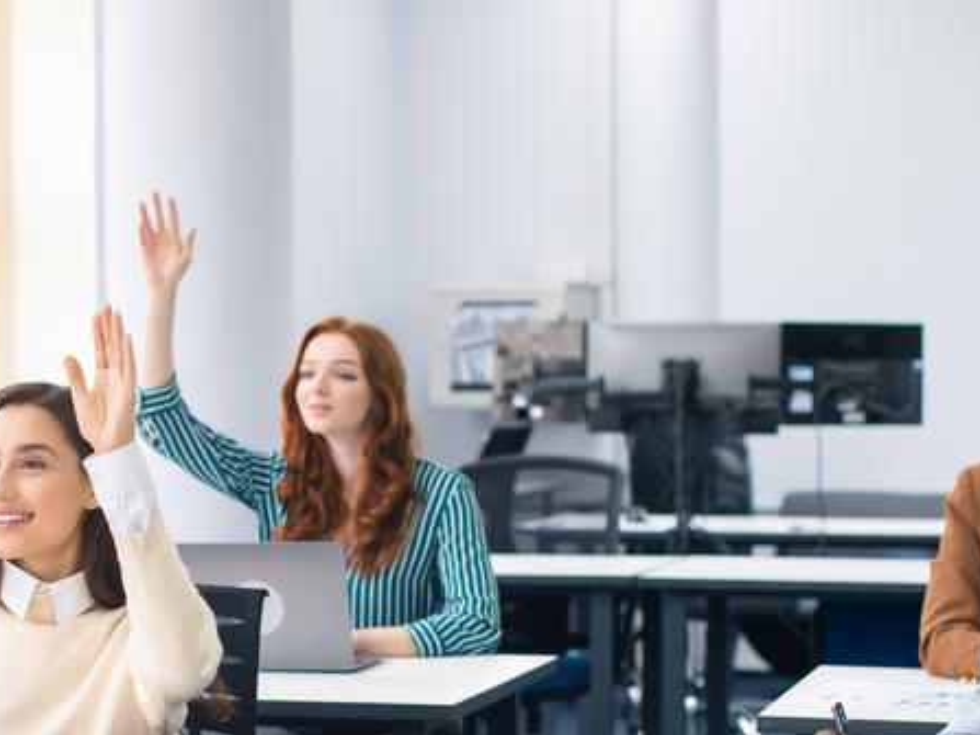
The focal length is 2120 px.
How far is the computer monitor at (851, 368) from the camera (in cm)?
593.4
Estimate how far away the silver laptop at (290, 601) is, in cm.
354.3
